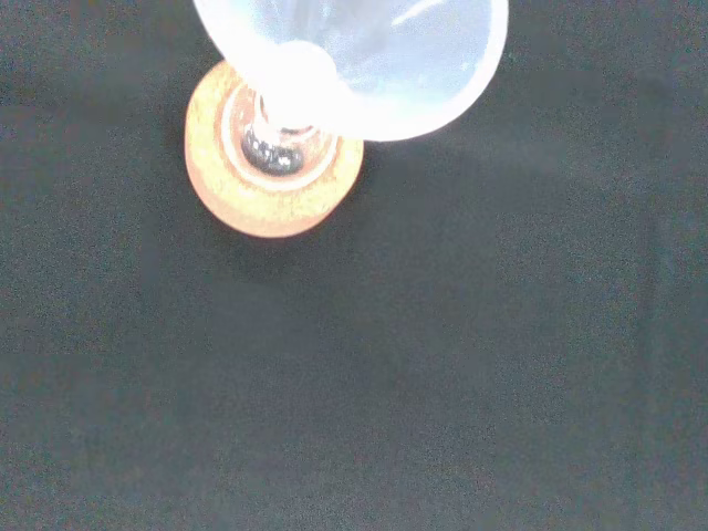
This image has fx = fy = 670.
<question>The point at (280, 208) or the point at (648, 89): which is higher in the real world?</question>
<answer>point at (280, 208)</answer>
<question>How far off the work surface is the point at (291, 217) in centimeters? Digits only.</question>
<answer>2.7</answer>
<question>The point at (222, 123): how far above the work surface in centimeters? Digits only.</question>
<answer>3.5</answer>
